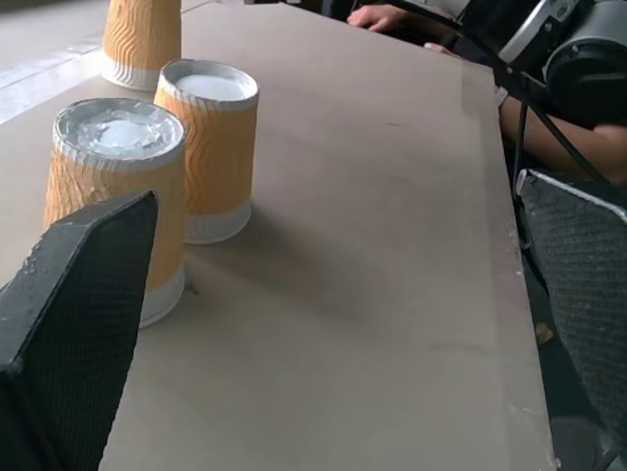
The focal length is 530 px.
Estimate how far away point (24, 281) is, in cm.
6.5
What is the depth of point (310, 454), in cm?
19.9
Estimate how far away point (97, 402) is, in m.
0.07
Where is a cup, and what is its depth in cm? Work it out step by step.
Location: (210, 95)
Endpoints: (197, 243), (209, 61)
Apparent span = √((209 − 197)² + (243 − 61)²) = 182 px
Real span ≈ 9.9 cm
Distance from the camera = focal length × real span / apparent span = 530 × 9.9 / 182 = 28.8 cm
